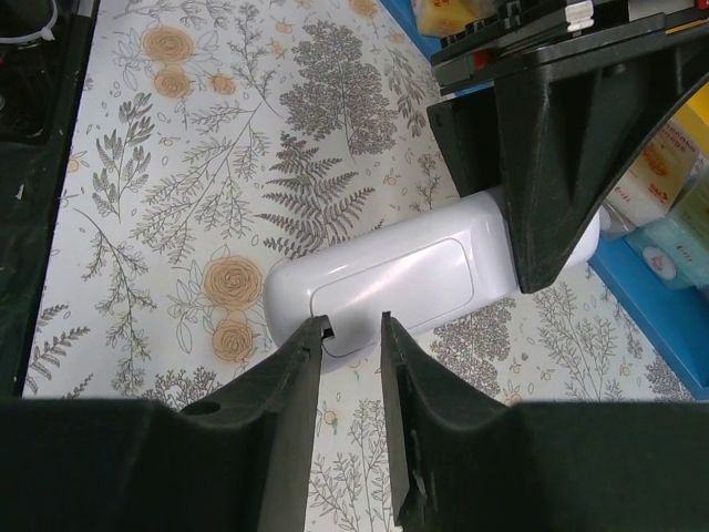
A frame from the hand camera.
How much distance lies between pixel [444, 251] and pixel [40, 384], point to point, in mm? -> approx 242 mm
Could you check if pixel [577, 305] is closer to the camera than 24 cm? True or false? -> false
